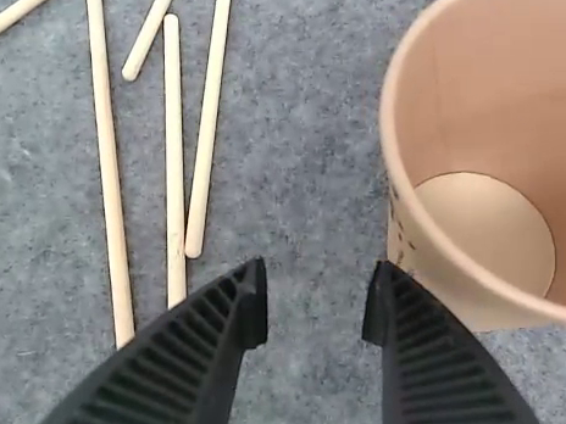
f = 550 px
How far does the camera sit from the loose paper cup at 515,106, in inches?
5.8 inches
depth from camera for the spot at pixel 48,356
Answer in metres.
0.180 metres
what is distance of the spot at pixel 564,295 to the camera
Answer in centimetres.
14.9 centimetres
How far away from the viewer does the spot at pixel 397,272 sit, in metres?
0.125 metres
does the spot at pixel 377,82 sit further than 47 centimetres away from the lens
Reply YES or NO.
NO
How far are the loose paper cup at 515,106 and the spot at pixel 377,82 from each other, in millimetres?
68 millimetres
